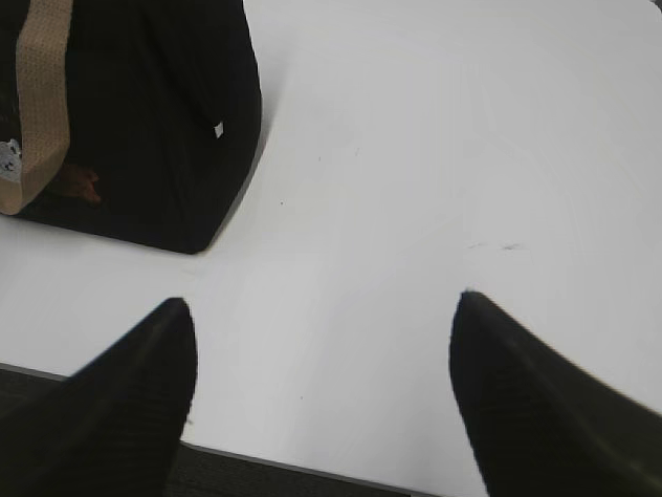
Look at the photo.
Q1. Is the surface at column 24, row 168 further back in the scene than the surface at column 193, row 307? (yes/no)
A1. no

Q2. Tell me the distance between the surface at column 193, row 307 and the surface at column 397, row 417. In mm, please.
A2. They're about 156 millimeters apart.

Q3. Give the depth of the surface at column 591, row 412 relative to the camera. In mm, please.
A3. It's roughly 74 millimeters from the lens.

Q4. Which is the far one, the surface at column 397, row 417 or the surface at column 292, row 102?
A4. Farther: the surface at column 292, row 102

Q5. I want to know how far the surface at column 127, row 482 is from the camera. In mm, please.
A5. Around 84 millimeters.

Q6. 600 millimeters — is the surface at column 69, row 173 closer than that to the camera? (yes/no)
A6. yes

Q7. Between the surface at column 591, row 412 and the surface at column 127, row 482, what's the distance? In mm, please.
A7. About 71 millimeters apart.

